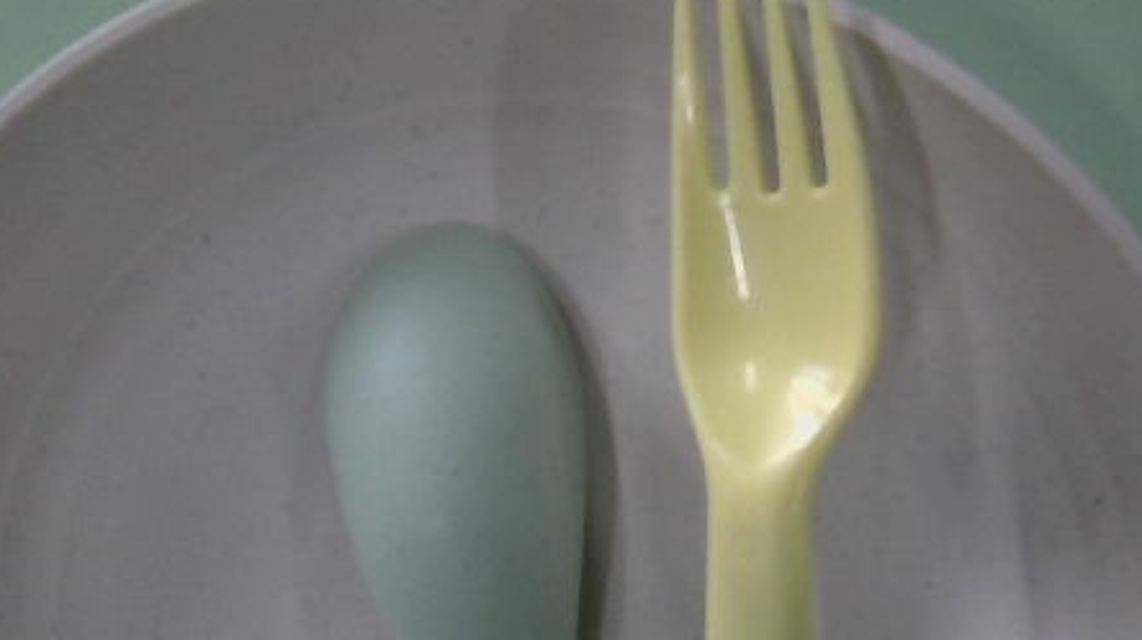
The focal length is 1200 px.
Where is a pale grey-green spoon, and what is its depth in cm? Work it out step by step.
Pixel: (459, 451)
Opposite edges: (353, 551), (587, 551)
Apparent size = 587 - 353 = 234 px
Actual size ≈ 3.2 cm
Distance from the camera = focal length × actual size / apparent size = 1200 × 3.2 / 234 = 16.4 cm
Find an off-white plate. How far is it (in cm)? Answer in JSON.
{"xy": [124, 589], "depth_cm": 17.6}
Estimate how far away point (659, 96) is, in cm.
16.0
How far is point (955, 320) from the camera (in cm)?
16.2
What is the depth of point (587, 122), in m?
0.16
